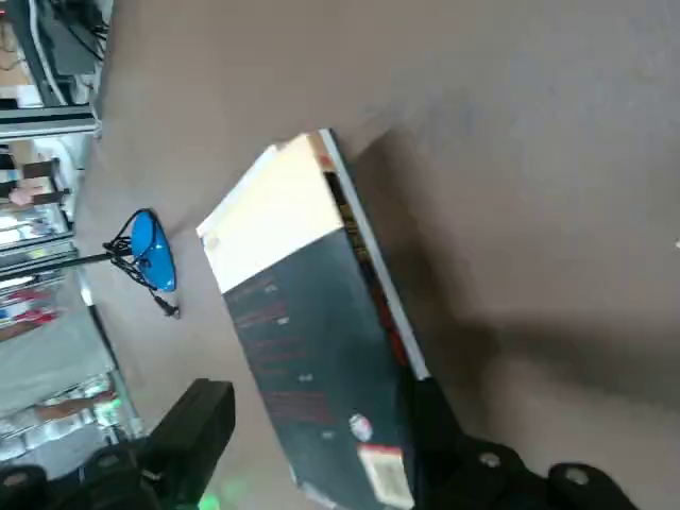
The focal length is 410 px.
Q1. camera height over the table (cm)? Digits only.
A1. 16.7

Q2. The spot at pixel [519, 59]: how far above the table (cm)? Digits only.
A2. 0.0

